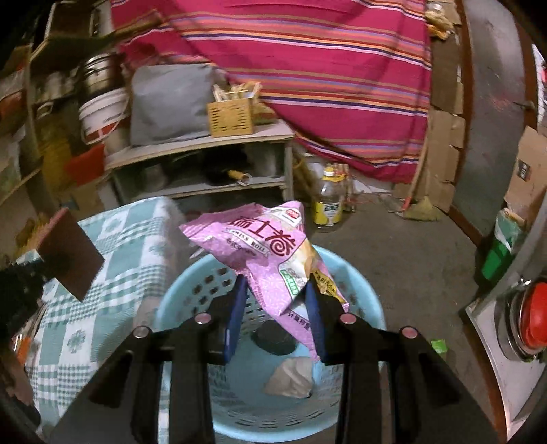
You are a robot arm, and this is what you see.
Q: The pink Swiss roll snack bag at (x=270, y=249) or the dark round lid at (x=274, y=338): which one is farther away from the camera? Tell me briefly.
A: The dark round lid sits farther back.
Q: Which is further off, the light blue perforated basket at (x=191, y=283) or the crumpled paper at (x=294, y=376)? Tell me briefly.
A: The crumpled paper is the more distant one.
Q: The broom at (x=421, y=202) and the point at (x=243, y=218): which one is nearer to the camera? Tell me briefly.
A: Closer: the point at (x=243, y=218)
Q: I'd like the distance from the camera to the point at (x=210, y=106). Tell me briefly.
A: 0.620 metres or so.
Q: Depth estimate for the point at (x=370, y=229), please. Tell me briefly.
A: 1.088 metres, roughly.
